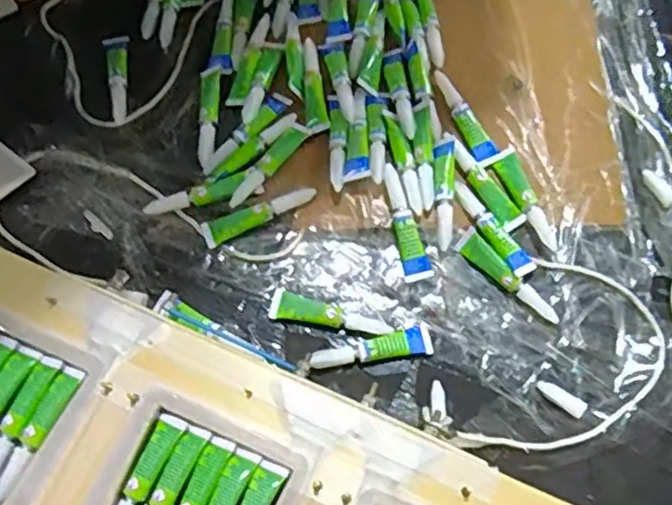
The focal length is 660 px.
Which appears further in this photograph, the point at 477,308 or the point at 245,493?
the point at 477,308

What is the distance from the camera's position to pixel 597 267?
0.454 metres

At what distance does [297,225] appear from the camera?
0.463m

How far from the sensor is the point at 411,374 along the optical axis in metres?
0.429

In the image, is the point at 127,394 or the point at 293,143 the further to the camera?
the point at 293,143

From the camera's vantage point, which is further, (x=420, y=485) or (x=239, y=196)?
(x=239, y=196)

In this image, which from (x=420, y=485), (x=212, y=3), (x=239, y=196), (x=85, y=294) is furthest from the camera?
(x=212, y=3)

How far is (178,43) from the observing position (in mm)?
527

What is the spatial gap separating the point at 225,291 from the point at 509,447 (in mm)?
211

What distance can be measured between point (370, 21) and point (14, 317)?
1.080 feet

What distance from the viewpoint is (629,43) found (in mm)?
524

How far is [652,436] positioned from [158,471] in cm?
30.1

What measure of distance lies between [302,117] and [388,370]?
0.644 ft

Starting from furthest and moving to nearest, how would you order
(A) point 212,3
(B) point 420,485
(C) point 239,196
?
(A) point 212,3
(C) point 239,196
(B) point 420,485

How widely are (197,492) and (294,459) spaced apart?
0.057m

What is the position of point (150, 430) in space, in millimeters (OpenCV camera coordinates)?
(-107, 103, 383)

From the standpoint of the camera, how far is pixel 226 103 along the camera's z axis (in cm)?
49.7

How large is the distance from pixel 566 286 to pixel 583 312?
0.020 meters

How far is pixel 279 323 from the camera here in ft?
1.463

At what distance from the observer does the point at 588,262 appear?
1.494 feet

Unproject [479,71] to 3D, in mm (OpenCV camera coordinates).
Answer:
(109, -137, 502)

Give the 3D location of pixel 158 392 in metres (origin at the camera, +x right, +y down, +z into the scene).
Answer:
(-0.105, 0.082, 0.389)

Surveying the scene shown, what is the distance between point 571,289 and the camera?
45.0cm
